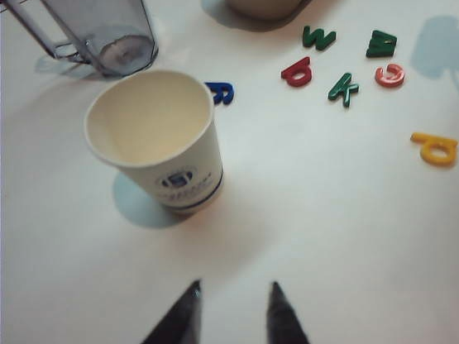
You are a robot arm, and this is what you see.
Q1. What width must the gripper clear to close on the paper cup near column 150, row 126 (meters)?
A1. The physical width of the paper cup near column 150, row 126 comes out to 0.090 m.

